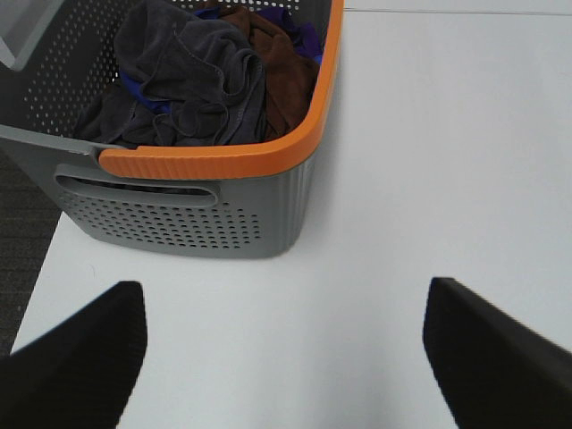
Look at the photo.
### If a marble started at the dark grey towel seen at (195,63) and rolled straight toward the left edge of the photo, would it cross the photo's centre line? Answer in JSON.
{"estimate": "no"}

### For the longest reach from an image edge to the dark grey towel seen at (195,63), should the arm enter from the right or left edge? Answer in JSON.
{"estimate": "right"}

